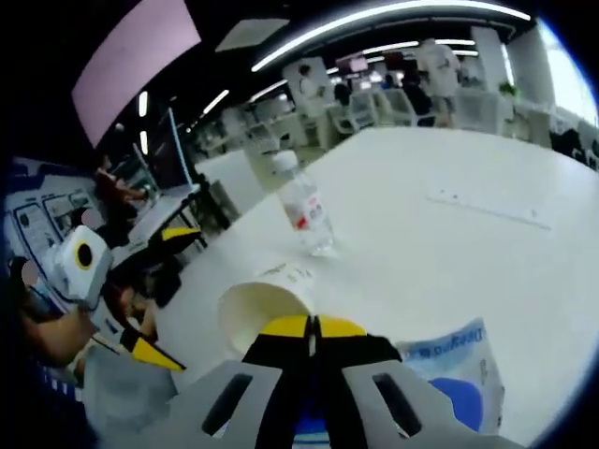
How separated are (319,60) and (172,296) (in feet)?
16.27

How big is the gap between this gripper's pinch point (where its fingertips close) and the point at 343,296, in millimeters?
144

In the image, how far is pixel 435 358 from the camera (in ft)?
0.46

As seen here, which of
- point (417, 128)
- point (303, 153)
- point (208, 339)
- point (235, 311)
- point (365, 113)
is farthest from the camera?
point (303, 153)

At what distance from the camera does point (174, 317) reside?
1.065 feet

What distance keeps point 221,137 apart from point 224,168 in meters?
3.50

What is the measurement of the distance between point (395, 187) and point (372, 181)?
7.4 centimetres

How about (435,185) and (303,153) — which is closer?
(435,185)

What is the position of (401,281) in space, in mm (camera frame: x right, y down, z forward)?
(127, 74, 245)

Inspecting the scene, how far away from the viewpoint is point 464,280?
201 mm

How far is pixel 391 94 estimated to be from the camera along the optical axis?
1.70 m

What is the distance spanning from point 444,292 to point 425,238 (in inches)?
4.13

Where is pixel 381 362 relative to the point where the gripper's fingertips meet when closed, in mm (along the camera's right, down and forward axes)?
(15, -7, -72)

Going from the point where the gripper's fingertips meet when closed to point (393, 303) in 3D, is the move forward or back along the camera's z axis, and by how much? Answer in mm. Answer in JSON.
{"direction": "forward", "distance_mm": 97}

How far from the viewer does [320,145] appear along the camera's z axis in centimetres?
327.9

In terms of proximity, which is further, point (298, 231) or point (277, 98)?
point (277, 98)

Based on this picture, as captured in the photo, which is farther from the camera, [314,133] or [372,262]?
[314,133]

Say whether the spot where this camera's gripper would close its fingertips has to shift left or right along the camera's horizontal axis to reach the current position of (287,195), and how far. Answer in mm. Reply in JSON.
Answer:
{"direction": "left", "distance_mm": 40}

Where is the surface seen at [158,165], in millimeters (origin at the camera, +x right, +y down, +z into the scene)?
(-556, -233, 556)

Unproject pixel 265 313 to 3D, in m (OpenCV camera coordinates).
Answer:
(-0.028, 0.056, 0.119)

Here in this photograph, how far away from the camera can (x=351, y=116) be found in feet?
7.79

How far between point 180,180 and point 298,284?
539mm

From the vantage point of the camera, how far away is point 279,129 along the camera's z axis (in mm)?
3657

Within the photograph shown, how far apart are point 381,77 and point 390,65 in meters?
0.37

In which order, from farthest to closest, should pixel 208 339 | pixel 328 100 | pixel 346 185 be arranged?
pixel 328 100 > pixel 346 185 > pixel 208 339

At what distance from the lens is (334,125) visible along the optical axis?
2830mm

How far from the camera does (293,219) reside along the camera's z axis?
294mm
